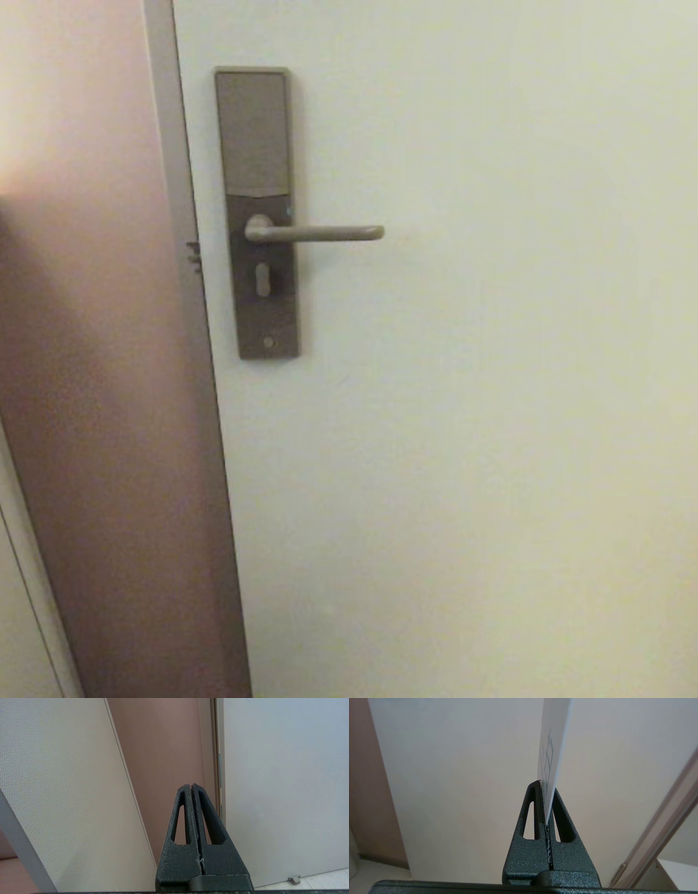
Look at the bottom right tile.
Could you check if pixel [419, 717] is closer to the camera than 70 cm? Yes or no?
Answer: yes
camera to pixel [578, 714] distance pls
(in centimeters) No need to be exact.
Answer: about 44 cm
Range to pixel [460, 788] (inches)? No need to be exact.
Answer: about 23 in
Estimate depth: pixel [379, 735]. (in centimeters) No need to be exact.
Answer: about 53 cm
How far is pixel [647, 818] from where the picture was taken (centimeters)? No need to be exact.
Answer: about 55 cm
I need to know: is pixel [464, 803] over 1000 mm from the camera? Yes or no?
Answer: no
